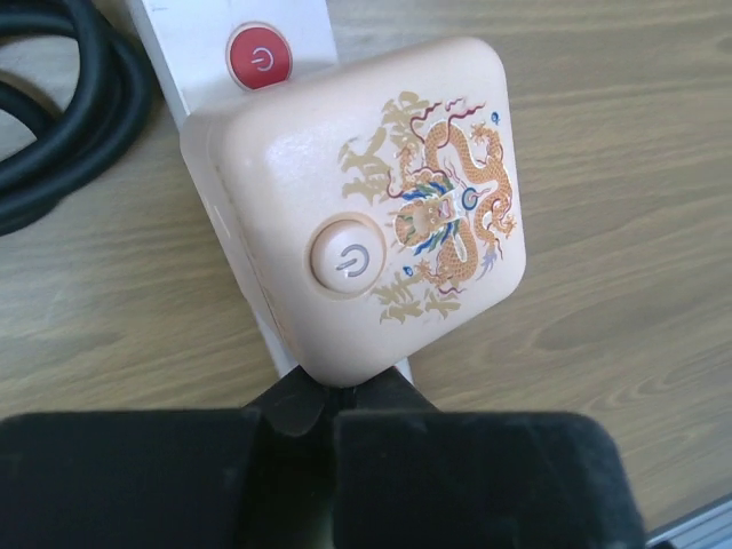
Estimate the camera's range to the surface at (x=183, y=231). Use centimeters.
15.7

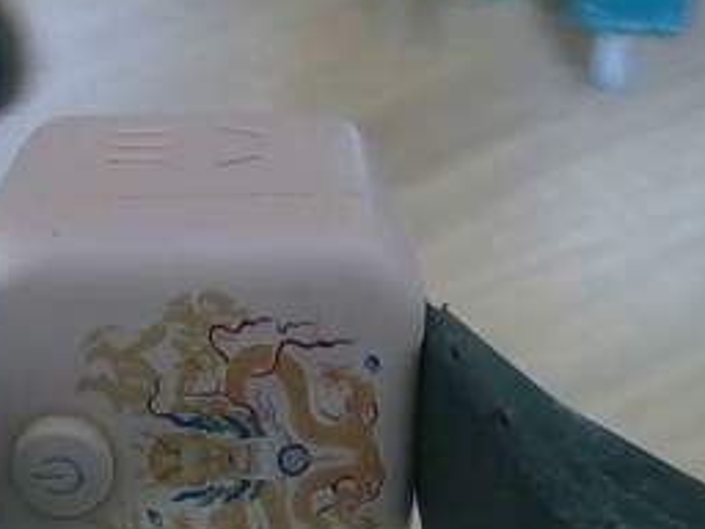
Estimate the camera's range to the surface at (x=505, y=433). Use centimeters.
10.3

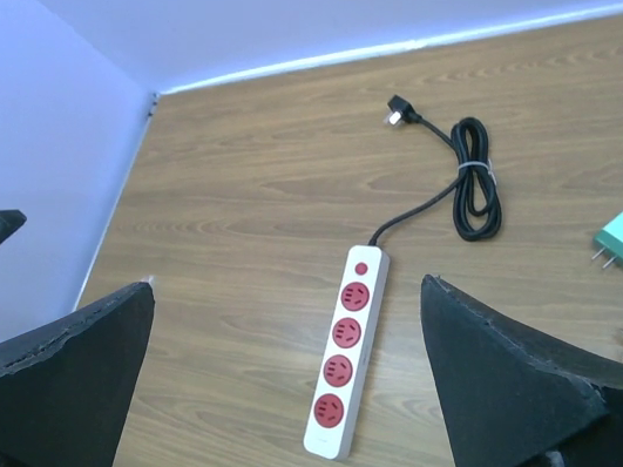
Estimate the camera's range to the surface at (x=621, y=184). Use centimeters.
49.9

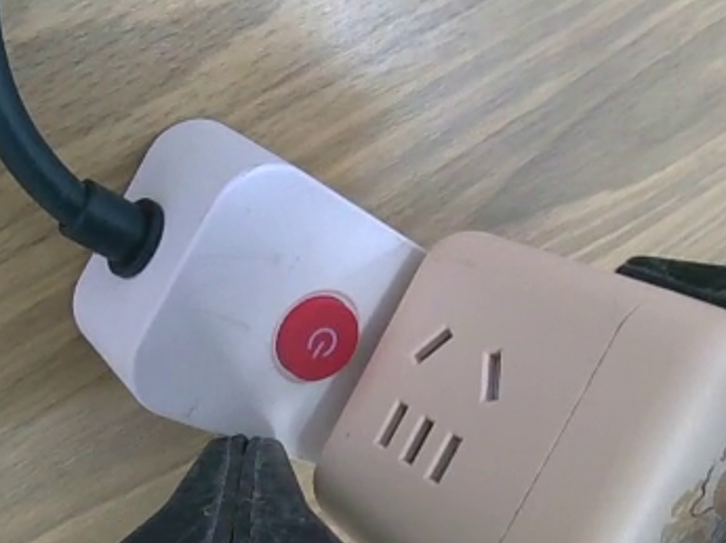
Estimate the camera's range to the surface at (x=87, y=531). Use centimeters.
16.6

